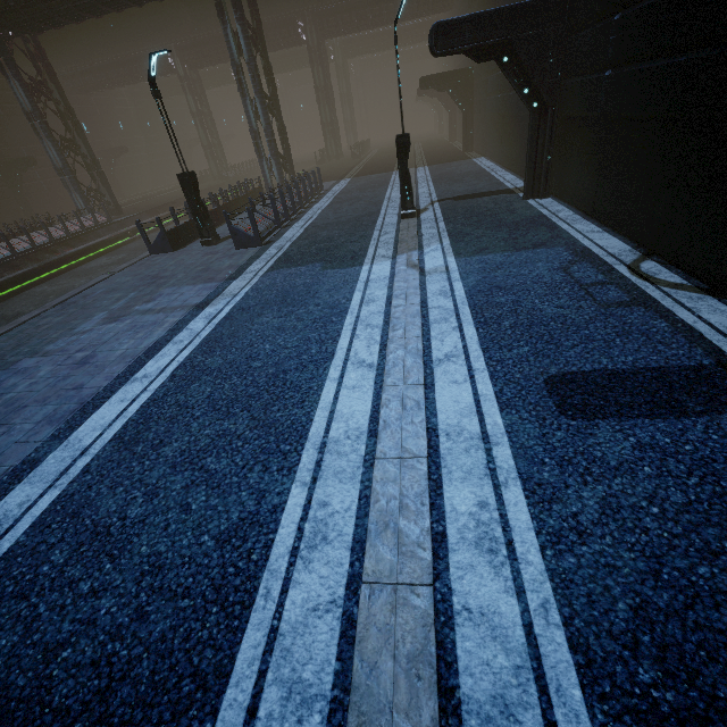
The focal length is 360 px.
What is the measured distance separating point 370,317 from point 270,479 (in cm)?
370

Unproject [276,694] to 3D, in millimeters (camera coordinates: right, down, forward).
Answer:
(-566, 2158, 2369)

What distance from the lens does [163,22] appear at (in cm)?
2897

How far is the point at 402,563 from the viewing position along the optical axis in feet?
9.57

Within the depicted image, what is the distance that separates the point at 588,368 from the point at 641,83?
618cm

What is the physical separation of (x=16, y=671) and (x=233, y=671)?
1.72 metres

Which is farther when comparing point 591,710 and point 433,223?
point 433,223

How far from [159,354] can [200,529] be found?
14.2 ft

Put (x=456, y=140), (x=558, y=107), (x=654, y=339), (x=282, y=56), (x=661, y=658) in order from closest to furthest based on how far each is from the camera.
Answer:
1. (x=661, y=658)
2. (x=654, y=339)
3. (x=558, y=107)
4. (x=456, y=140)
5. (x=282, y=56)

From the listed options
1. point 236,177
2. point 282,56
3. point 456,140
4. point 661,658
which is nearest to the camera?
point 661,658

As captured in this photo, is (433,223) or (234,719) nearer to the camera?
(234,719)

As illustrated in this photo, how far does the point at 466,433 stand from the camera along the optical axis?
13.1 feet

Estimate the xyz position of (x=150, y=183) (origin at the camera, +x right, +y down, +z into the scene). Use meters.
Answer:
(-28.66, -24.22, 48.91)

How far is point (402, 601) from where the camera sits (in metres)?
2.69

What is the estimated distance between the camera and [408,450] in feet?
12.8

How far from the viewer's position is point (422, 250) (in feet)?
31.4

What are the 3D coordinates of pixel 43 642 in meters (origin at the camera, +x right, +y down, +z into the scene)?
(-2.52, 2.19, 2.86)

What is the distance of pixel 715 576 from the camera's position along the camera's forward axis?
2537mm

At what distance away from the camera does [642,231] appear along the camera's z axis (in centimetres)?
739

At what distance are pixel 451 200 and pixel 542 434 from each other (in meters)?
12.4

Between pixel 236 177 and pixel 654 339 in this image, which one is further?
pixel 236 177

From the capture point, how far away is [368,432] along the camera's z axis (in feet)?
14.0

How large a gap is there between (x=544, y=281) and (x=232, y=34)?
860 inches
